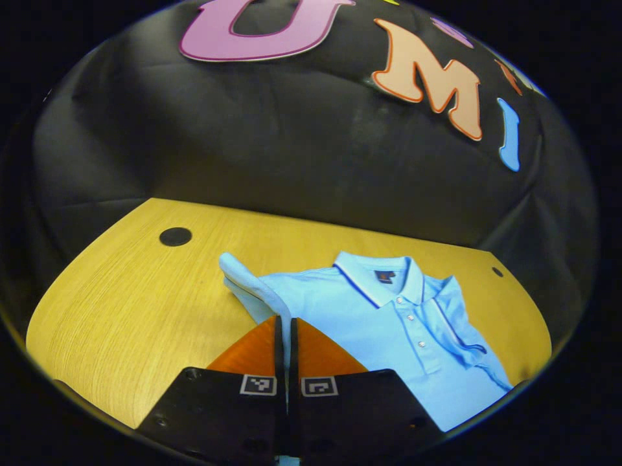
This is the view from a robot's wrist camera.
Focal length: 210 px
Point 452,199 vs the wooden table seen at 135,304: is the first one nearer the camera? no
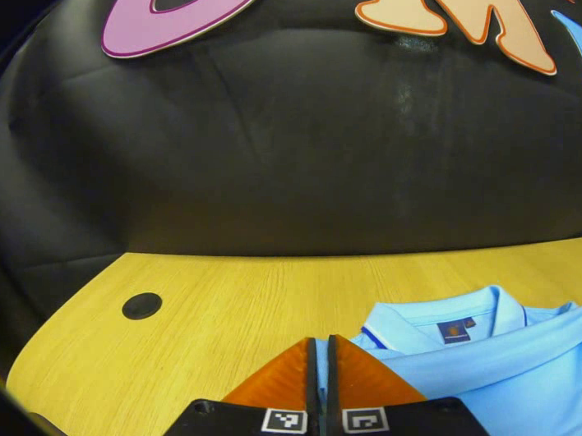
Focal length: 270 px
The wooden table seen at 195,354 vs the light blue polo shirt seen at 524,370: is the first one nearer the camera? no
